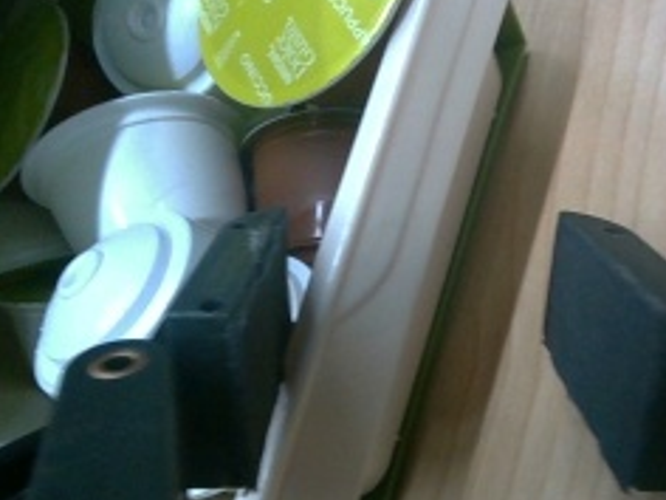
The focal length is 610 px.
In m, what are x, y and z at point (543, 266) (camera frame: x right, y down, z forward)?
(0.050, 0.004, 0.143)

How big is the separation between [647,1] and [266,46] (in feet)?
0.311

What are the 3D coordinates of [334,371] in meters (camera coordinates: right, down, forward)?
(0.000, 0.017, 0.086)

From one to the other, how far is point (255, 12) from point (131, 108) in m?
0.034

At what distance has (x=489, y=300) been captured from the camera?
15.4cm

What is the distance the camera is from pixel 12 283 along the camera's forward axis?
0.519 feet

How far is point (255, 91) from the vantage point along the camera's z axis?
0.122 metres

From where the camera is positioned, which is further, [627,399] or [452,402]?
[452,402]

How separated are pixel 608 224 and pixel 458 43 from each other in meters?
0.045

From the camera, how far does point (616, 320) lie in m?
0.079

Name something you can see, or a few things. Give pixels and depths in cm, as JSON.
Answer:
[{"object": "white tray", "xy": [407, 252], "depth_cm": 9.4}, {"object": "round white pod", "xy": [105, 289], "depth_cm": 8.9}]

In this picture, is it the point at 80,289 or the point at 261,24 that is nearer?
the point at 80,289

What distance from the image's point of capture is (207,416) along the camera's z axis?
0.073 meters

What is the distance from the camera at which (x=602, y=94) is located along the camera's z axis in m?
0.146

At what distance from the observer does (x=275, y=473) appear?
0.082m

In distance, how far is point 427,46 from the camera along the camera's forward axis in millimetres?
109

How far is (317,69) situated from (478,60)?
32 mm

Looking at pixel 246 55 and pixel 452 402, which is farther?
pixel 452 402
